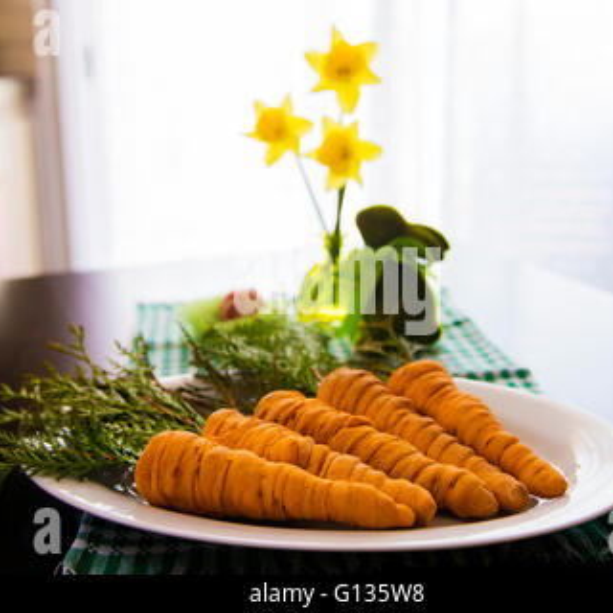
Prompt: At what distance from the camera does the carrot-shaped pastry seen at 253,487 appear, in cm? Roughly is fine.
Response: 77 cm

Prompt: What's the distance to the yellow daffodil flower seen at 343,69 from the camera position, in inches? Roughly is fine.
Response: 41 in

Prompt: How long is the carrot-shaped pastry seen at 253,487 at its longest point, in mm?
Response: 154 mm

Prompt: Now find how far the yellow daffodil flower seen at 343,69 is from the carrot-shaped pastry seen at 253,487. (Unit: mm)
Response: 378 mm

